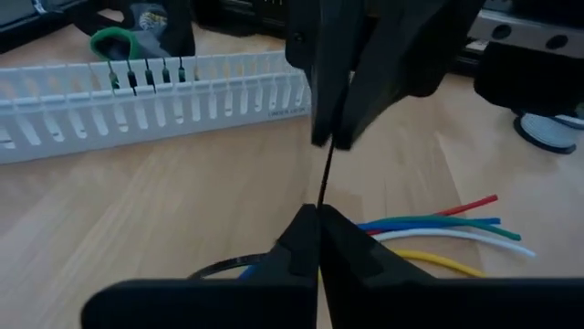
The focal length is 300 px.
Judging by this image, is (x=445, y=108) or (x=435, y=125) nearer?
(x=435, y=125)

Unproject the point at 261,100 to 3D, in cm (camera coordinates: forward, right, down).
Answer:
(26.7, -2.9, -6.0)

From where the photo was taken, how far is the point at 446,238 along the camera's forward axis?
0.22 metres

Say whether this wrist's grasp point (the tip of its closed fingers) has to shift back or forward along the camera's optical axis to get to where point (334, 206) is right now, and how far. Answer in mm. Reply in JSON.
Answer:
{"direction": "forward", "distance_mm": 114}

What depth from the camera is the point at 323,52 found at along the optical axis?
8.7cm

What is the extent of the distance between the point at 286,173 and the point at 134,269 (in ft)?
0.41

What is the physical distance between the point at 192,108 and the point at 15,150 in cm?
12.3

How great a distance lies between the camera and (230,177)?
229 mm

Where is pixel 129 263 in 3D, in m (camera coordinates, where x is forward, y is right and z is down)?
(0.170, -0.095, 0.056)

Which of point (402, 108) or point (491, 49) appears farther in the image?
point (402, 108)

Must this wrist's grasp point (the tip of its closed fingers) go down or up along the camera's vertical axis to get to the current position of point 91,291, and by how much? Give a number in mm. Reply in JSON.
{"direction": "down", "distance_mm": 47}

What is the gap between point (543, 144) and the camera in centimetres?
32.5

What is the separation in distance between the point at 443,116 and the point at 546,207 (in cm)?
13.8

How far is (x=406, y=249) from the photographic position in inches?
8.04

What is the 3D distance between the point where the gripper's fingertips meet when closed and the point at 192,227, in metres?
0.12

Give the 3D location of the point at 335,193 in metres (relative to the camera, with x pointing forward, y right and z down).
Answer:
(0.233, 0.033, 0.021)

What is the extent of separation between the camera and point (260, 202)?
0.21 m

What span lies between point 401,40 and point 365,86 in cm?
1.7

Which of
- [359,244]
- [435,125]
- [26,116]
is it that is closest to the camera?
[359,244]

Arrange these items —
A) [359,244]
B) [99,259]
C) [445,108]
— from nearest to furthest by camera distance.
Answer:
[359,244]
[99,259]
[445,108]

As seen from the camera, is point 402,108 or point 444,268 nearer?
point 444,268

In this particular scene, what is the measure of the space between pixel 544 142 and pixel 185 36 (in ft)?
1.40

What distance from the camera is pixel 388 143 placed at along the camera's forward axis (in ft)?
0.95

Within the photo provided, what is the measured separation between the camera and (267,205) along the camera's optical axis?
21.5 centimetres

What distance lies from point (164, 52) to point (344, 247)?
0.31 meters

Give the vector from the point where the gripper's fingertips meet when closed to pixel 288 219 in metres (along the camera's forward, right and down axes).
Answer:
(0.099, -0.014, 0.018)

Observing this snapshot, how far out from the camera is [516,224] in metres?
0.24
